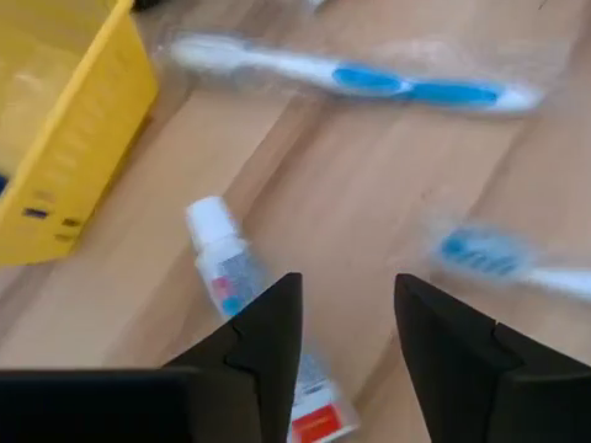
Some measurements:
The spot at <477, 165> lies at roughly 168 millimetres from the camera.
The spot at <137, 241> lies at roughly 178 millimetres from the camera.
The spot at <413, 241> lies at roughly 164 millimetres from the camera.
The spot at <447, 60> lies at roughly 179 millimetres from the camera.
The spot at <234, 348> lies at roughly 66 millimetres from the camera.
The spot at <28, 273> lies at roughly 180 millimetres from the camera.
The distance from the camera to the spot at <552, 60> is 173 millimetres.
